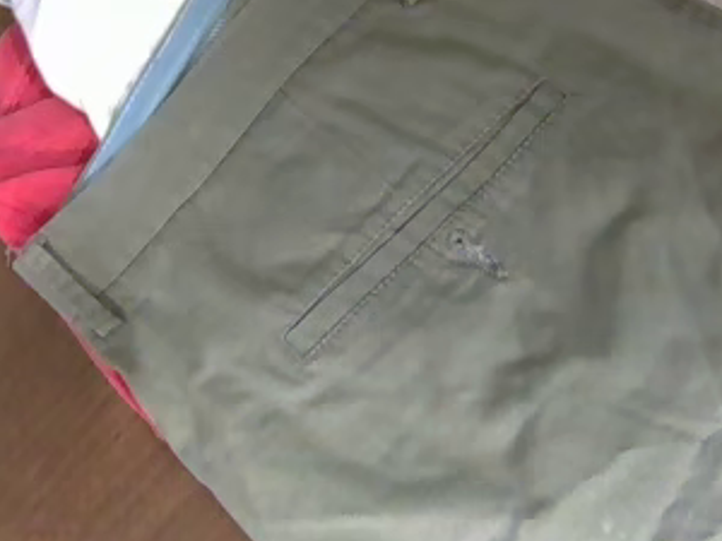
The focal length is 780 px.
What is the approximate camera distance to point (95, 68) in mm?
325

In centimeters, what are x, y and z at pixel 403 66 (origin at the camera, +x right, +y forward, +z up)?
(1.6, 29.8, 7.7)

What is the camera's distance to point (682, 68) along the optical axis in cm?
28.1

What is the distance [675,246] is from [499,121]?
0.07m

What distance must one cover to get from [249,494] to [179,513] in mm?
52

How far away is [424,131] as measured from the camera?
0.29 meters

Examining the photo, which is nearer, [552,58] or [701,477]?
[701,477]

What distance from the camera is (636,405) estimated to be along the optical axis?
0.26 meters

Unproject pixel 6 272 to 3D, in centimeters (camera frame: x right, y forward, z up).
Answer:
(-15.9, 34.4, -0.1)

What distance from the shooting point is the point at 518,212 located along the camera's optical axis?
279 millimetres

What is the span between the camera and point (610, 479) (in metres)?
0.26

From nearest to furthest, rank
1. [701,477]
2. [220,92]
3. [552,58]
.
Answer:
[701,477]
[552,58]
[220,92]

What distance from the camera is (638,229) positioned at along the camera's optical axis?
27.1 cm

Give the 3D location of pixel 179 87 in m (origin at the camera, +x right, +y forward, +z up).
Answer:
(-0.074, 0.317, 0.074)

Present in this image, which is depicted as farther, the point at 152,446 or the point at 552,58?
the point at 152,446

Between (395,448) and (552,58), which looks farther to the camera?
(552,58)

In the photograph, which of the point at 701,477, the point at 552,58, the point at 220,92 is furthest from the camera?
the point at 220,92

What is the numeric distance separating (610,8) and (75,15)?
0.694ft

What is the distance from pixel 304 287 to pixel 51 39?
15.5 centimetres

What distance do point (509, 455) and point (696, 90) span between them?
0.472 ft

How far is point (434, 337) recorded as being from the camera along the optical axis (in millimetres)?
273

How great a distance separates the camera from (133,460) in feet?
1.04

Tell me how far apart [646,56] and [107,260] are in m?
0.22
